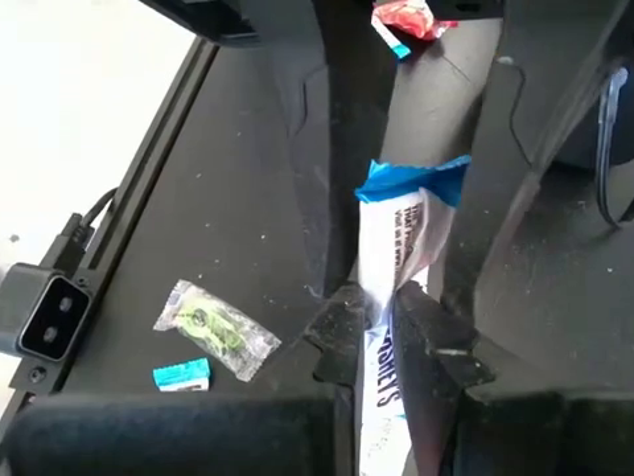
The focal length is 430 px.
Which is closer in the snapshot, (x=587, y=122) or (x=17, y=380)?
(x=17, y=380)

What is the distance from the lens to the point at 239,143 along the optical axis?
0.342 m

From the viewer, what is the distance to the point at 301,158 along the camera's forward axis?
0.326 ft

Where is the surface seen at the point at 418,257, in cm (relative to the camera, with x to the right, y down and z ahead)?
(2.3, 0.4, 9.9)

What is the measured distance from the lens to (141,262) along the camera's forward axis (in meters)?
0.294

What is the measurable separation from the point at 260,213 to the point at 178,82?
14.3 centimetres

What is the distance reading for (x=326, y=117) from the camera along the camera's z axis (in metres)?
0.094

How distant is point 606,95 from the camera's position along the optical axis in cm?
25.8

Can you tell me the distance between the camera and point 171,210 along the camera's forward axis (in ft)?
1.025

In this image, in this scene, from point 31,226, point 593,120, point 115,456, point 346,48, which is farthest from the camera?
point 31,226

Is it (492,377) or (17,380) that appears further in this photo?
(17,380)

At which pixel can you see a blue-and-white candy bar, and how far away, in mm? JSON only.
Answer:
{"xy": [403, 251], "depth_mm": 95}

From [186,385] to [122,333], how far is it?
2.25 inches

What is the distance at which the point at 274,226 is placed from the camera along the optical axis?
0.313m

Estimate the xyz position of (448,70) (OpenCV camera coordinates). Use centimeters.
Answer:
(12.3, -15.6, 39.6)

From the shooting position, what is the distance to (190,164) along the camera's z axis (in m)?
0.330

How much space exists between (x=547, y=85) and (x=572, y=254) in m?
0.298

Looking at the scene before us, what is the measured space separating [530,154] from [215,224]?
0.260 metres
